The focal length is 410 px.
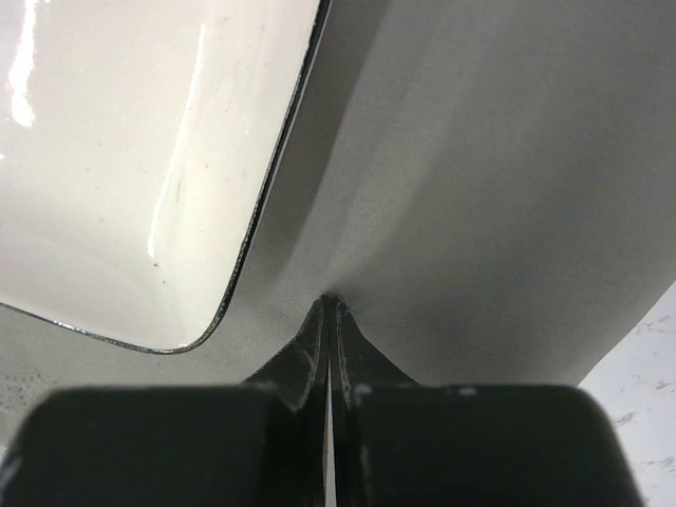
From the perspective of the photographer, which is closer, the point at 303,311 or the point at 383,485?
the point at 383,485

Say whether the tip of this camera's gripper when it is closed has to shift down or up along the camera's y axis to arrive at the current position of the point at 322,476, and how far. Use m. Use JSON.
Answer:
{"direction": "down", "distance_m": 0.018}

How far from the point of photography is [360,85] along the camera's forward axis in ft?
0.392

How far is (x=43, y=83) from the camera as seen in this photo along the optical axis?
123 millimetres

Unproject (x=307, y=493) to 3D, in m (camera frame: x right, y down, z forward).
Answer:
(-0.004, 0.038, 0.064)

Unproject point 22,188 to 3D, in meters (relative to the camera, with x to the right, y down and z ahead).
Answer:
(-0.104, -0.022, 0.136)

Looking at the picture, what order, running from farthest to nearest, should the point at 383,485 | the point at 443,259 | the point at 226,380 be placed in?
the point at 226,380
the point at 443,259
the point at 383,485

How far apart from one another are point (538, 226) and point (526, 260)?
12 millimetres

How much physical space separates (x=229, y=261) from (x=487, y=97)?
97mm

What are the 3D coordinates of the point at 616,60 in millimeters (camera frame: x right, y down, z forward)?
(77, -53, 112)

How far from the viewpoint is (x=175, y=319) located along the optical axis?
0.155m

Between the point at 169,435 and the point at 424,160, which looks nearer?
the point at 169,435

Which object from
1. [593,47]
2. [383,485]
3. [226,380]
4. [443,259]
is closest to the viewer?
[383,485]

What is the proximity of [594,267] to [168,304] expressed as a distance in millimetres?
150

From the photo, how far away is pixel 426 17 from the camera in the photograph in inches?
4.38

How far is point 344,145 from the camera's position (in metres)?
0.127

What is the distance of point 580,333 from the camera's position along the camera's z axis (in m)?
0.148

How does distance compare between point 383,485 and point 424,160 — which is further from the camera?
point 424,160

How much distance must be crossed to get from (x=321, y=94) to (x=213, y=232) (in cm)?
5.8

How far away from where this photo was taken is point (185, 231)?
141mm

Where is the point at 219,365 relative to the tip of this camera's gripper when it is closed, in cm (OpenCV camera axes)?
(-4.5, 2.4, 1.5)

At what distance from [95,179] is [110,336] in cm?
6.1

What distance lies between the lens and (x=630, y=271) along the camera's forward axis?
138mm

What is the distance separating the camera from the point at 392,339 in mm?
153

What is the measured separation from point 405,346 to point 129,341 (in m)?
0.105

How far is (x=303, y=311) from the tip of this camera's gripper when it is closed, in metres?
0.010

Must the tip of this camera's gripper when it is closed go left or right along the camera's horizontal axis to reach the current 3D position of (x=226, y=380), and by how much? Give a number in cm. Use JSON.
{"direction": "left", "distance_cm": 4.2}
